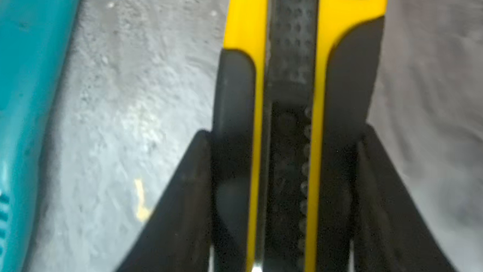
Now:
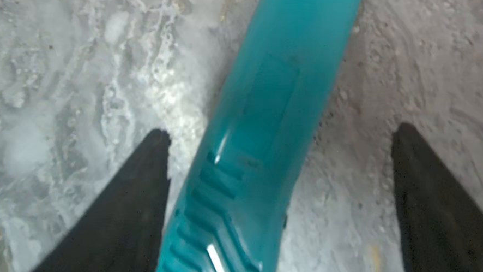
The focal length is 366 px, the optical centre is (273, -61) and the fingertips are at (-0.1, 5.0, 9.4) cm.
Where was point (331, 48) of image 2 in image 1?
[55, 10]
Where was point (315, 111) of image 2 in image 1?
[46, 63]
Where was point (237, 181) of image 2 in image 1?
out of view
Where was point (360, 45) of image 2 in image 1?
[115, 17]
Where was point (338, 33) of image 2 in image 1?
out of view
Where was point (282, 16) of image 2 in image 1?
out of view
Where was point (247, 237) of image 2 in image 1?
out of view
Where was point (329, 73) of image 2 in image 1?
[58, 31]
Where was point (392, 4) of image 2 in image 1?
out of view
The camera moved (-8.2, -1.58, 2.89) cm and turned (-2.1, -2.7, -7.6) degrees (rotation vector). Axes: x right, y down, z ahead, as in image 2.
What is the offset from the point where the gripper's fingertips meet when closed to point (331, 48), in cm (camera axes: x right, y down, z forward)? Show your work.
Match in image 1: (55, 10)
Lens distortion: small
Without the rotation = (55, 10) rotated by (2.1, 2.7, 7.6) degrees = (72, -33)
Disparity in x = 72 - 331 = -259 px
Pixels from centre = 72 - 273 = -201 px
Depth = (focal length · move right - pixels from centre · move ahead) / disparity = (366 · (-8.2) - (-201) · 2.89) / (-259) = (-3001.2 - (-580.89)) / (-259) = -2420.31 / (-259) = 9.3 cm
Right of the camera ≈ 1.5 cm
Down from the camera ≈ 2.6 cm
Offset = (right, down, depth) - fingertips = (1.5, 2.6, 9.3) - (-0.1, 5.0, 9.4) = (1.6, -2.4, -0.1) cm
Between the fingers? no
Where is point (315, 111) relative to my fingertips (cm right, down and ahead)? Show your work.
Match in image 1: (46, 63)
Lens distortion: small
Without the rotation = (46, 63) rotated by (2.1, 2.7, 7.6) degrees = (58, 16)
Disparity in x = 58 - 315 = -257 px
Pixels from centre = 58 - 273 = -215 px
Depth = (focal length · move right - pixels from centre · move ahead) / disparity = (366 · (-8.2) - (-215) · 2.89) / (-257) = (-3001.2 - (-621.35)) / (-257) = -2379.85 / (-257) = 9.3 cm
Right of the camera ≈ 1.1 cm
Down from the camera ≈ 4.1 cm
Offset = (right, down, depth) - fingertips = (1.1, 4.1, 9.3) - (-0.1, 5.0, 9.4) = (1.2, -0.9, -0.1) cm
Between the fingers? yes
